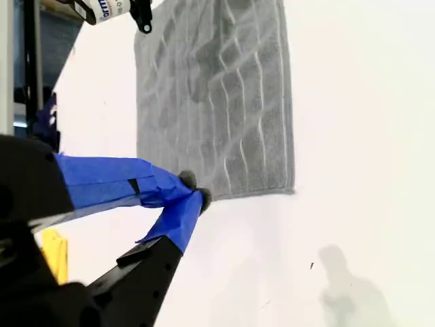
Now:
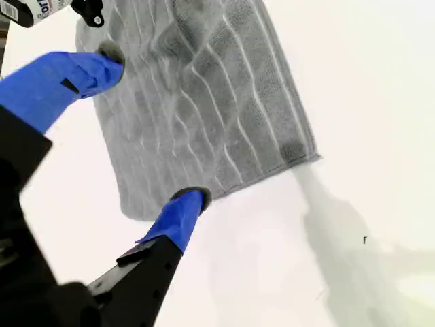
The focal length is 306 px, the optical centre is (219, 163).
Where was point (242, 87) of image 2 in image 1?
[252, 113]
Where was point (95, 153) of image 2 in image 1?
[126, 131]
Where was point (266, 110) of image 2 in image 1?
[264, 139]
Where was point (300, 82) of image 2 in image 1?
[296, 124]
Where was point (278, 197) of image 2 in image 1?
[254, 215]
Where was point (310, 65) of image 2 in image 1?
[308, 112]
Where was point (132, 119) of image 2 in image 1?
[162, 112]
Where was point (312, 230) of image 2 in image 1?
[272, 251]
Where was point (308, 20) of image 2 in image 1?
[316, 75]
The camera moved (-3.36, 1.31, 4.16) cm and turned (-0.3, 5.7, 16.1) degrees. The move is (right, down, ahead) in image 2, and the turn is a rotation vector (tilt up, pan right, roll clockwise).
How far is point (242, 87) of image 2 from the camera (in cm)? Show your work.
Match in image 1: (252, 113)
Lens distortion: small
With the camera's turn undone = (252, 113) rotated by (0.3, -5.7, -16.1) degrees = (207, 109)
Parallax in x = 207 - 242 = -35 px
Pixels from centre = 207 - 219 = -12 px
Depth = (focal length * move right - pixels from centre * move ahead) / parallax = (306 * (-3.36) - (-12) * 4.16) / (-35) = (-1028.16 - (-49.92)) / (-35) = -978.24 / (-35) = 27.9 cm
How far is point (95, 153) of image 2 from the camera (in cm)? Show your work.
Match in image 1: (126, 131)
Lens distortion: small
With the camera's turn undone = (126, 131) rotated by (0.3, -5.7, -16.1) degrees = (86, 161)
Parallax in x = 86 - 95 = -9 px, too small to triangulate
Depth by eye ~ 50.6 cm
